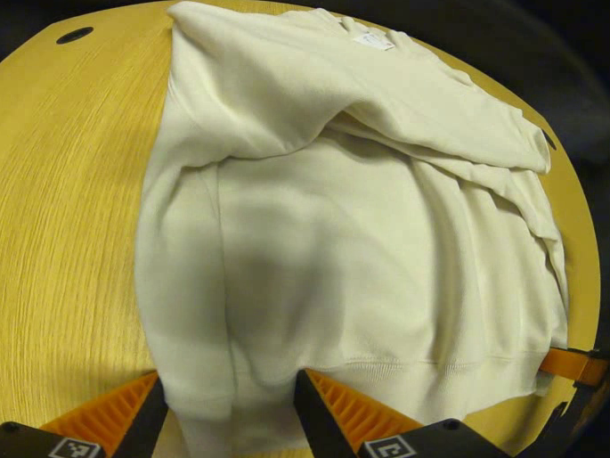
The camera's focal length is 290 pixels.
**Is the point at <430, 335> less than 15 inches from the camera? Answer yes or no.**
Yes.

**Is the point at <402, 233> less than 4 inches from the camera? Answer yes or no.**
No.

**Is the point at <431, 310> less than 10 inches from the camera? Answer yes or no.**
Yes.

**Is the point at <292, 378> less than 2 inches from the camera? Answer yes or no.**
No.

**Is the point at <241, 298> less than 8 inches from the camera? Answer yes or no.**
Yes.

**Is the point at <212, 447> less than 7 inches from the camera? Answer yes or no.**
Yes.

